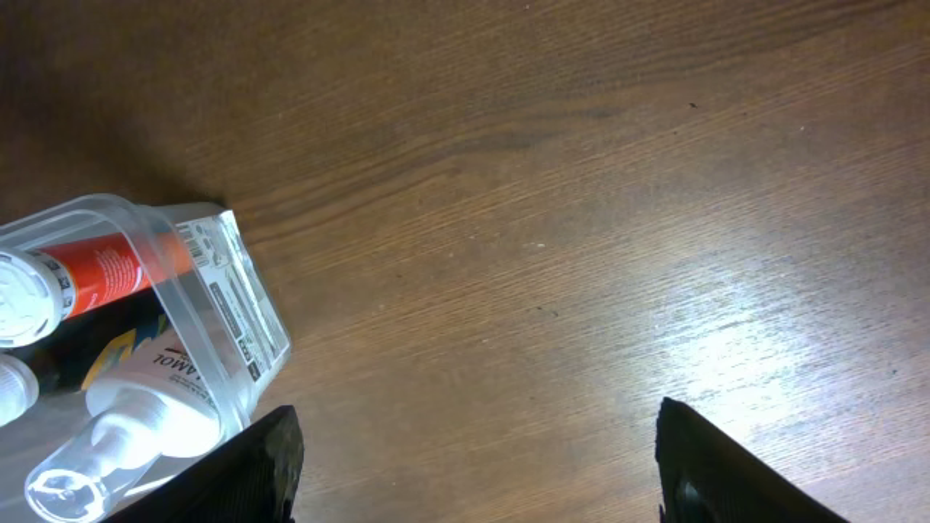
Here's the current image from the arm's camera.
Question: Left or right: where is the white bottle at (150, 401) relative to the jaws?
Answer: Left

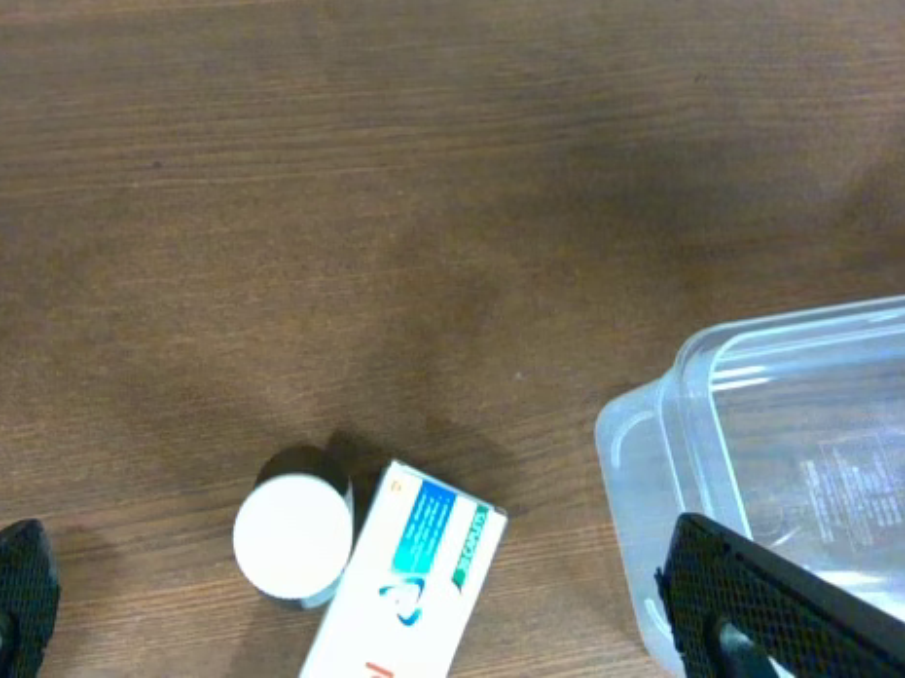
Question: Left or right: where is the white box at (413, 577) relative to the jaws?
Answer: Right

